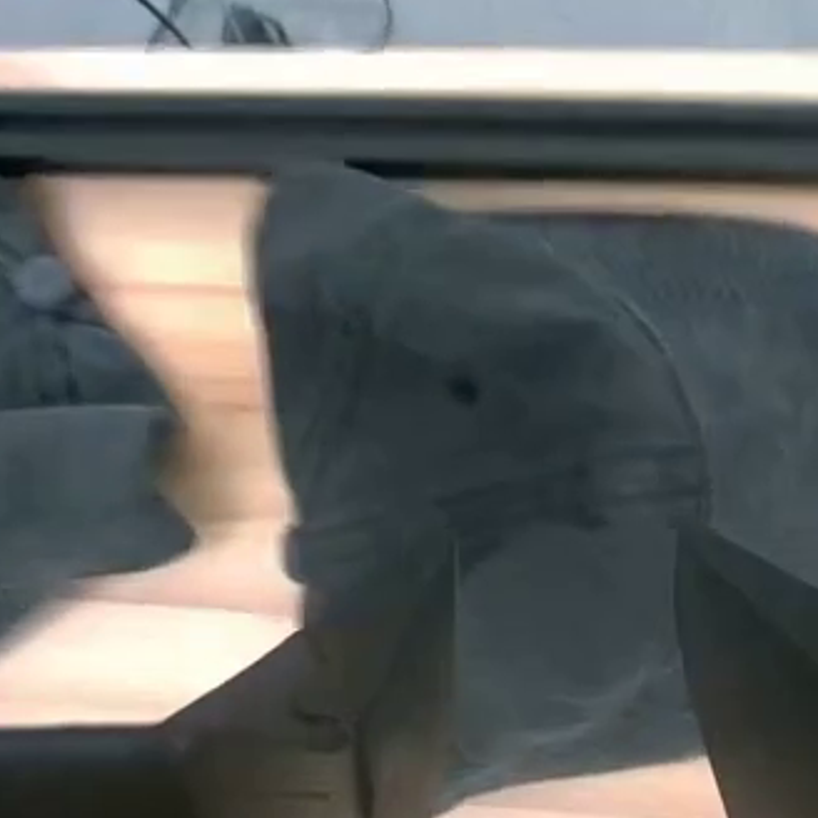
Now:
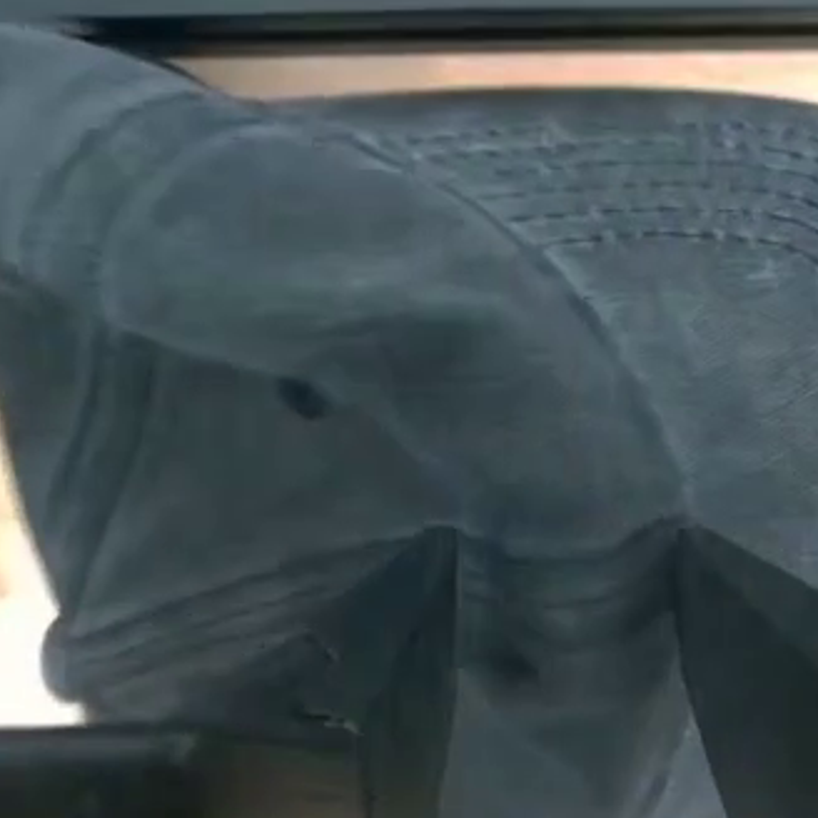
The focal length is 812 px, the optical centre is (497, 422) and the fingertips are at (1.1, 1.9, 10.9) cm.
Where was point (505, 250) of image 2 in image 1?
[609, 292]
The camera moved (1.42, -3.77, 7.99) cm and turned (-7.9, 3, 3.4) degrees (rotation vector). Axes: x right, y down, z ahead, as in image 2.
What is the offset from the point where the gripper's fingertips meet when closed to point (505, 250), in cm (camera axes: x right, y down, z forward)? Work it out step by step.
In image 1: (609, 292)
Lens distortion: small
With the camera's turn undone = (609, 292) rotated by (7.9, -3, -3.4) degrees = (557, 170)
Parallax in y = 170 − 250 = -80 px
Pixels from centre = 170 − 422 = -252 px
Depth = (focal length × move down − pixels from centre × move ahead) ÷ parallax = (812 × (-3.77) − (-252) × 7.99) ÷ (-80) = (-3061.24 − (-2013.48)) ÷ (-80) = -1047.76 ÷ (-80) = 13.1 cm
Right of the camera = (x − centre x) × depth ÷ focal length = (505 − 497) × 13.1 ÷ 812 = 0.1 cm
Down from the camera = (y − centre y) × depth ÷ focal length = (250 − 422) × 13.1 ÷ 812 = -2.8 cm
From the fingertips = (right, down, depth) − fingertips = (0.1, -2.8, 13.1) − (1.1, 1.9, 10.9) = (-1.0, -4.7, 2.2) cm
Between the fingers? no
